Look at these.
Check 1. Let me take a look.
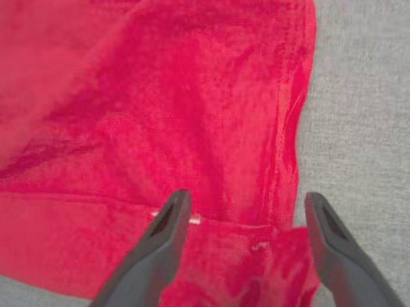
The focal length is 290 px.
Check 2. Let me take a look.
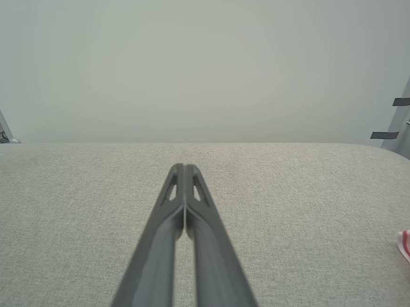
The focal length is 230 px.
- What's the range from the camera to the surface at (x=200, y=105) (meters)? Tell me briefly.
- Estimated at 0.639 metres.
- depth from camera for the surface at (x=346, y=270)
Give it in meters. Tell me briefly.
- That's 0.235 metres.
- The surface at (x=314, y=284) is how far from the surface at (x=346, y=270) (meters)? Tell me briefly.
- About 0.037 metres apart.
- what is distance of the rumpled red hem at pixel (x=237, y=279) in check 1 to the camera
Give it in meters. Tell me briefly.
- About 0.137 metres.
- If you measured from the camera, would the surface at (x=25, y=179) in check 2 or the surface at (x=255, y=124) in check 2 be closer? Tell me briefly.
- The surface at (x=25, y=179) in check 2 is closest.
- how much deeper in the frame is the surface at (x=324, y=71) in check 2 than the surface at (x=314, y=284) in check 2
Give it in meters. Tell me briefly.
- 0.358 metres, approximately.
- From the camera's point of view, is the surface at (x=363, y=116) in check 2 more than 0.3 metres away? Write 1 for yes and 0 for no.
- 1
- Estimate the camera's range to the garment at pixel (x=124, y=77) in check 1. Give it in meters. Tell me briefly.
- Looks like 0.174 metres.
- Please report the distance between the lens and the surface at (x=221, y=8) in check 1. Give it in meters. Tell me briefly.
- 0.153 metres, roughly.
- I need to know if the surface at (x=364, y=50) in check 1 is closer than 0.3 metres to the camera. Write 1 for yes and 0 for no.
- 1
